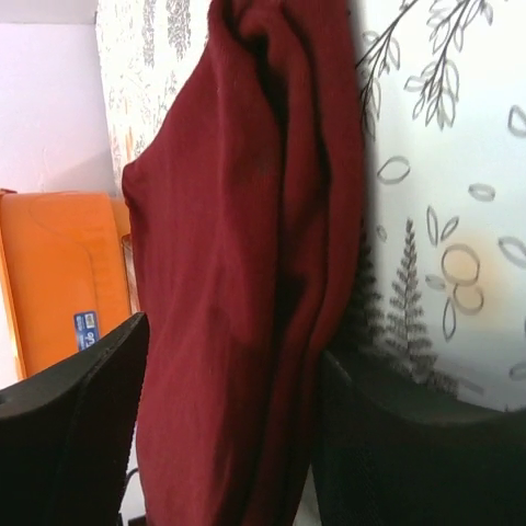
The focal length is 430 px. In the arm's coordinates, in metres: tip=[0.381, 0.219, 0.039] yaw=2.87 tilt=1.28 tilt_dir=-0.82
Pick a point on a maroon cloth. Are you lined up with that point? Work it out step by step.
Maroon cloth: at (243, 192)
Going straight down, the gripper lands at: (290, 311)
Gap right in the picture: about 0.016 m (as if seen from straight overhead; perspective puts the point's pixel left of the landing spot)
Gap up in the picture: about 0.048 m
Picture right, in the arm's axes = (cos(yaw), sin(yaw)) = (cos(2.87), sin(2.87)) = (-0.963, 0.268)
Picture up, in the arm's axes = (-sin(yaw), cos(yaw)) = (-0.268, -0.963)
Move = gap right * picture right + gap up * picture up = 0.016 * (-0.963, 0.268) + 0.048 * (-0.268, -0.963) = (-0.028, -0.042) m
Goal = tip + move = (0.381, 0.219) + (-0.028, -0.042) = (0.353, 0.177) m
Distance to move = sqrt((-0.028)^2 + (-0.042)^2) = 0.050 m
Lined up (within 0.02 m)? 0.050 >= 0.02, so no
